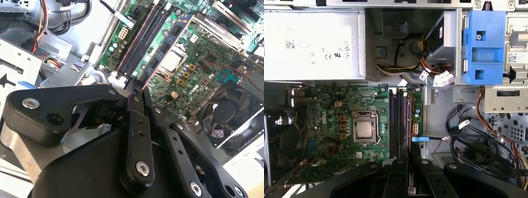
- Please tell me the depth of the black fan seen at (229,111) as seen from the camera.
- 10.2 in
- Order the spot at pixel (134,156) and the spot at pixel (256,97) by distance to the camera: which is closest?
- The spot at pixel (134,156)
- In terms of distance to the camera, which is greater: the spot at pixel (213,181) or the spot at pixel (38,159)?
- The spot at pixel (213,181)
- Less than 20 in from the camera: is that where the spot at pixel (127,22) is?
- Yes
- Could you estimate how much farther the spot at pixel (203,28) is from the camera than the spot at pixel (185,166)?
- 6.2 in
